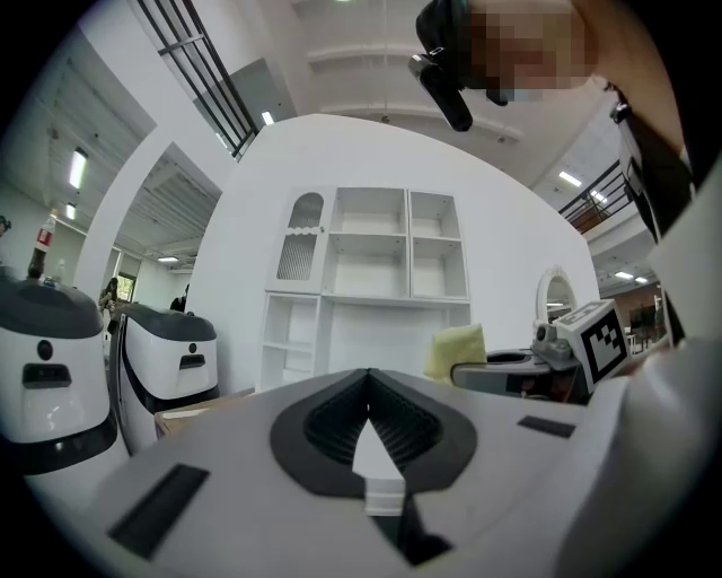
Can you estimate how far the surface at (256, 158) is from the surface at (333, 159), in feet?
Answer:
3.3 feet.
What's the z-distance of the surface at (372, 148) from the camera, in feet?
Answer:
4.5 feet.
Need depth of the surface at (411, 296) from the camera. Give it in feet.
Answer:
2.4 feet.
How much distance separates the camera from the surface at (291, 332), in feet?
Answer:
3.3 feet.
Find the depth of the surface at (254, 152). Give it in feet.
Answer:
5.1 feet.
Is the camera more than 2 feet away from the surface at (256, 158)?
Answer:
Yes.
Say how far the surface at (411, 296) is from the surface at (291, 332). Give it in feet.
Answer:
2.5 feet.
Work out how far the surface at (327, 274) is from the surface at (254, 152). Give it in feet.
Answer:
6.9 feet.
